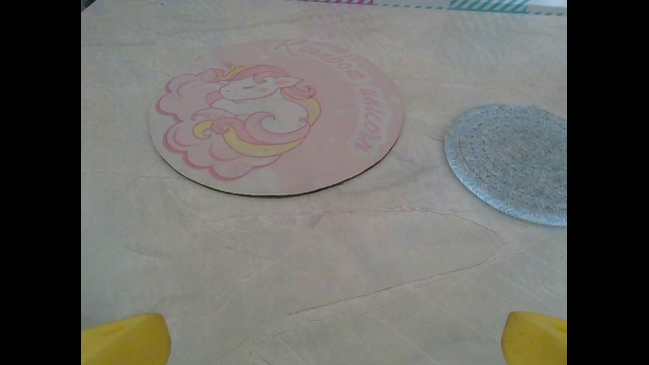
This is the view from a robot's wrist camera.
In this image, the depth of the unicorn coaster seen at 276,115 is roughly 0.24 metres.
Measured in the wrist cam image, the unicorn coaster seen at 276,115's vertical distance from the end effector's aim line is 0.03 metres up.
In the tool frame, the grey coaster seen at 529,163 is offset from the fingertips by 0.13 metres right, 0.00 metres up and 0.13 metres forward.
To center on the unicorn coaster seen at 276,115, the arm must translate left.
